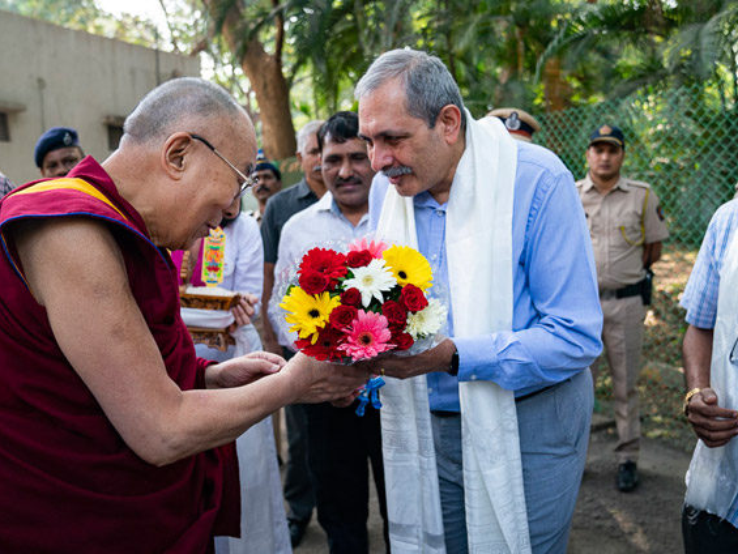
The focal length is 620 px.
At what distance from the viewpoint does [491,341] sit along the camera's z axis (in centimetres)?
206

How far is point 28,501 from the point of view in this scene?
164 cm

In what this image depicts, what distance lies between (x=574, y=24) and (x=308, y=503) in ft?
25.4

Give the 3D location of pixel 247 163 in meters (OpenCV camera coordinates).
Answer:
(-0.37, -0.34, 1.90)

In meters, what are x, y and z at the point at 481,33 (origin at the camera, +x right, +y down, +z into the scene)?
(1.93, -4.18, 10.58)

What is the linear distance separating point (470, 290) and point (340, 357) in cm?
62

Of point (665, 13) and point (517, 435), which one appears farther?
point (665, 13)

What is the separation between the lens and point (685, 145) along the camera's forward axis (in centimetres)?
517

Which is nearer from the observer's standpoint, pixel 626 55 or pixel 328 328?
pixel 328 328

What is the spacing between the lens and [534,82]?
32.3 ft

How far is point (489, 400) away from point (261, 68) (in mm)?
11852

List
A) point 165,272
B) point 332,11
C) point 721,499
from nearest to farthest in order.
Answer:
point 165,272 → point 721,499 → point 332,11

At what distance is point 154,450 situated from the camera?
162 centimetres

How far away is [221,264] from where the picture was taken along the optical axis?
3844 millimetres

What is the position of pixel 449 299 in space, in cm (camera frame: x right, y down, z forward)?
(30, 8, 225)

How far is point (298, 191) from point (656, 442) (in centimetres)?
382

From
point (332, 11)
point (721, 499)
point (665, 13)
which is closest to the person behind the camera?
point (721, 499)

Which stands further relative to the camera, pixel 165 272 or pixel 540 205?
pixel 540 205

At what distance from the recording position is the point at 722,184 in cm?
493

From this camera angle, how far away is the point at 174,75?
650 inches

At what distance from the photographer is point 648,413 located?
18.7ft

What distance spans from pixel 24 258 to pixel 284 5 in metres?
10.6

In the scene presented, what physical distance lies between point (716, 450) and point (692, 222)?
12.0 feet
